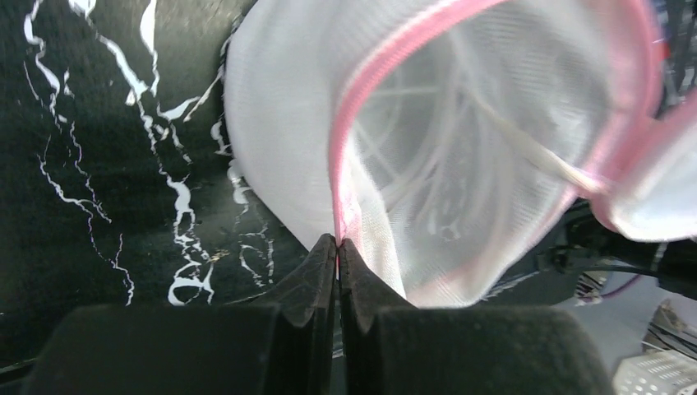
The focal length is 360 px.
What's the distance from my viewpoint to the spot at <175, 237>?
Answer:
0.212 m.
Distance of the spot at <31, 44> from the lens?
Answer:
0.158 m.
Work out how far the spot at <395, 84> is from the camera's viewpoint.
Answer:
0.217 m.
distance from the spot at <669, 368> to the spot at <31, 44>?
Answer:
0.930 m.
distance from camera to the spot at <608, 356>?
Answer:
0.598 m.
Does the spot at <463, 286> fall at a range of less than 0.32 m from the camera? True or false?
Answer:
True.
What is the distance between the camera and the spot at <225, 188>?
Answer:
0.218 m.
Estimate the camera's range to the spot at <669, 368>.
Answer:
0.622 m.
